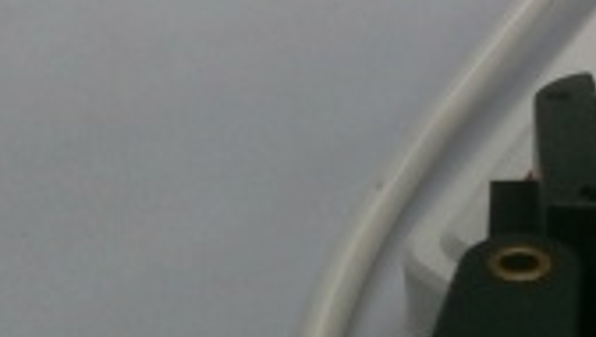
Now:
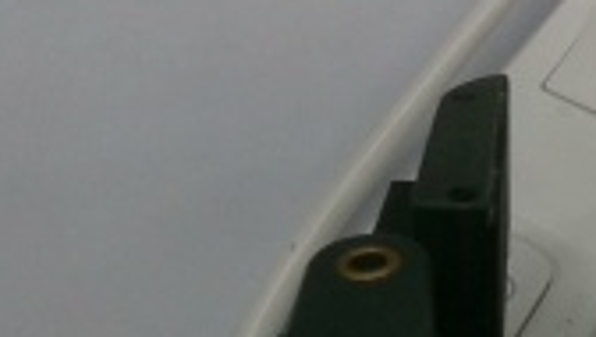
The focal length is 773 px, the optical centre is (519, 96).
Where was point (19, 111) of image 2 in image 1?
[89, 40]
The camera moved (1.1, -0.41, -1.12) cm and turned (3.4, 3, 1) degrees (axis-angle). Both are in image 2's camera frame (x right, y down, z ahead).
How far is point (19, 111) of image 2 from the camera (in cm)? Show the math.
Match in image 1: (89, 40)
Lens distortion: small
With the camera's turn undone = (89, 40) rotated by (-3.4, -3, -1) degrees = (35, 93)
Parallax in y = 93 − 111 = -18 px
Pixels from centre = 93 − 96 = -3 px
Depth = (focal length × move down − pixels from centre × move ahead) ÷ parallax = (773 × (-0.41) − (-3) × (-1.12)) ÷ (-18) = (-316.93 − 3.36) ÷ (-18) = -320.29 ÷ (-18) = 17.8 cm
